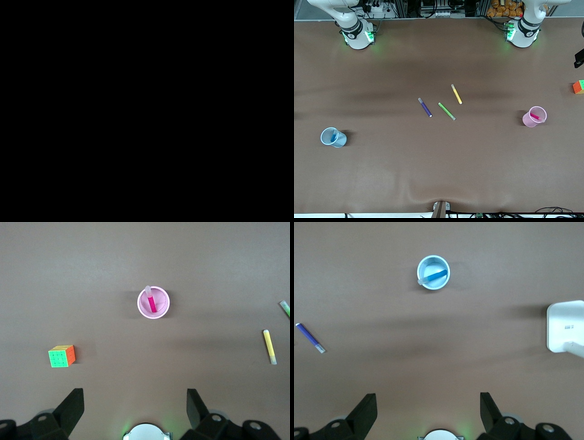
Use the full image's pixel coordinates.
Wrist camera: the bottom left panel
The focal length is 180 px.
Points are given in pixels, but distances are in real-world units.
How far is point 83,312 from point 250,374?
2.072 feet

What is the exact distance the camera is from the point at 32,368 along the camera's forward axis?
65.5 centimetres

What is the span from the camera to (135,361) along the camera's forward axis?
633 millimetres

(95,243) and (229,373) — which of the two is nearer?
(95,243)

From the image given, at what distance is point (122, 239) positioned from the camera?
1.769 feet

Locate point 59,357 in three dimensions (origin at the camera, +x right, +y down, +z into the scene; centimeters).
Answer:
(-28.9, 8.0, 58.2)

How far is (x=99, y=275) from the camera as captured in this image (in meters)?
0.57

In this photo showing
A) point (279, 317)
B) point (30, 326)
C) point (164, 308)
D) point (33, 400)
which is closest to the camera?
point (164, 308)

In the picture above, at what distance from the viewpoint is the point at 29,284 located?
582mm

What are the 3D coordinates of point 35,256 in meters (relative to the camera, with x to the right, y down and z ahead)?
(-0.357, -0.244, 0.561)

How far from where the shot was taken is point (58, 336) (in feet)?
2.04

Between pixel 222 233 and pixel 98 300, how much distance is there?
0.44 metres

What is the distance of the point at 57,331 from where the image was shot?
24.32 inches

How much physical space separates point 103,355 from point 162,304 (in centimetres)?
27.7

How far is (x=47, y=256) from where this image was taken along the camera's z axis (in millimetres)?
560

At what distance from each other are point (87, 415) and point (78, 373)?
0.605 feet

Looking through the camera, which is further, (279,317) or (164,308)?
(279,317)
